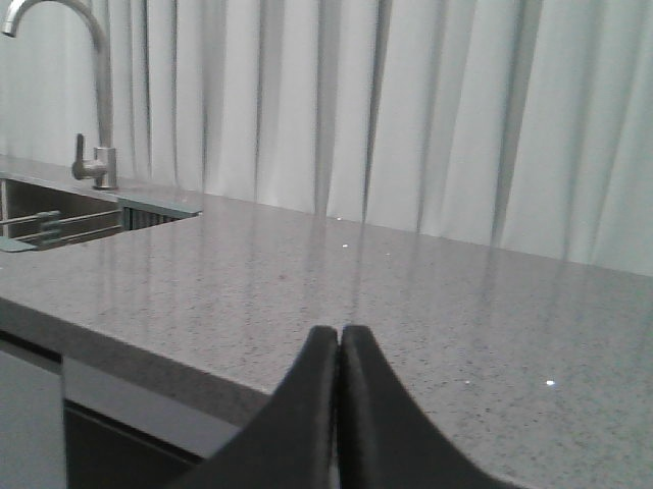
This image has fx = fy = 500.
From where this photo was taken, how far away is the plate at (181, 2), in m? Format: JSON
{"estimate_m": null}
Based on this photo, what's the distance between the surface at (366, 48) and the surface at (636, 169), in m? Format: JSON
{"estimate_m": 0.503}
Locate the curved metal faucet with one point. Format: JSON
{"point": [104, 92]}
What's the z-distance of the surface at (512, 241) from the camera, in m? Format: JSON
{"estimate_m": 0.878}
